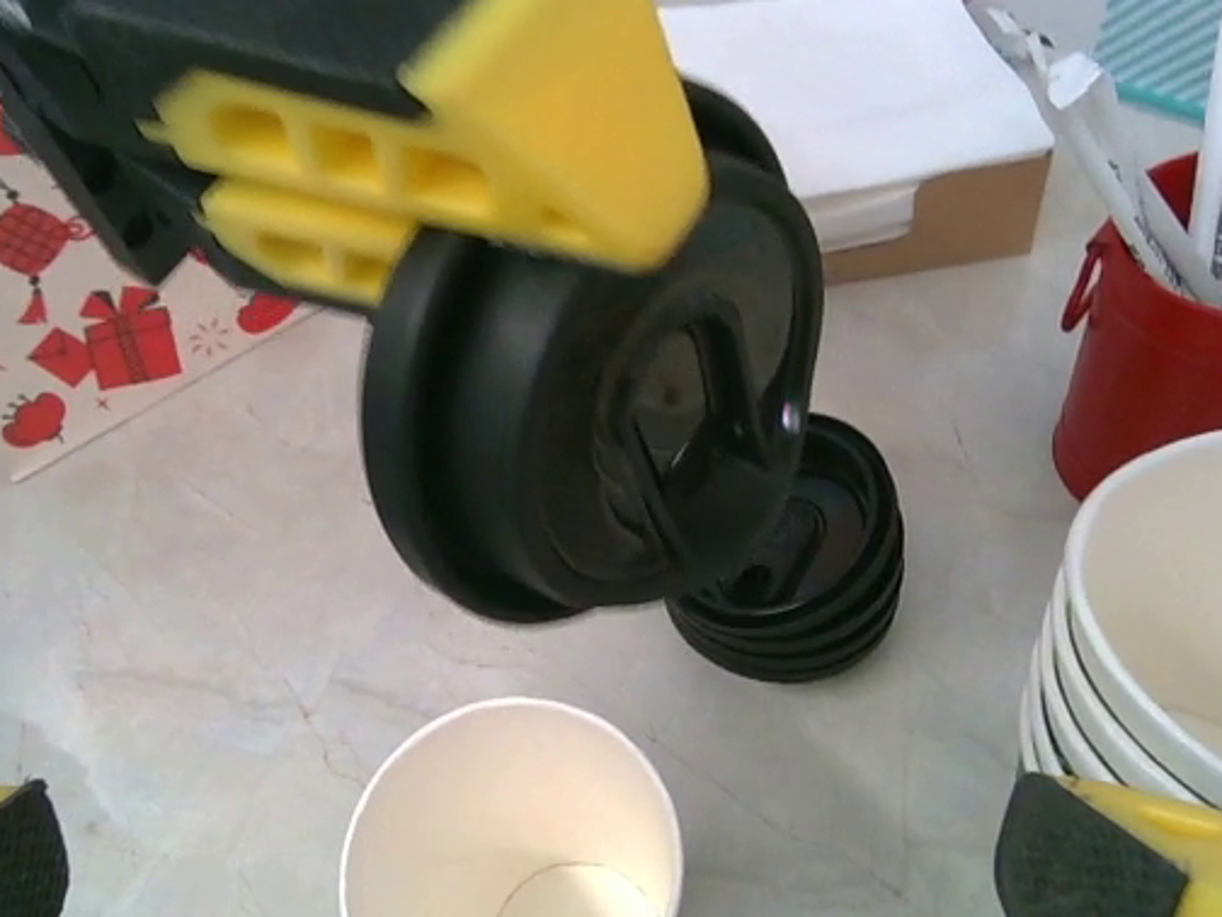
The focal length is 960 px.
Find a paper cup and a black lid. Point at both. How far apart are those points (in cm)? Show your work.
Paper cup: at (1186, 544), depth ≈ 20.9 cm
Black lid: at (808, 605), depth ≈ 31.9 cm
Difference across the image ≈ 5.8 cm
Depth difference = 31.9 − 20.9 = 11.0 cm
Distance = √(difference across the image² + depth difference²) = √(5.8² + 11.0²) = 12.4 cm
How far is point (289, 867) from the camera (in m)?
0.364
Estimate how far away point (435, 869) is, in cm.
28.7
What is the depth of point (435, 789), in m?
0.274
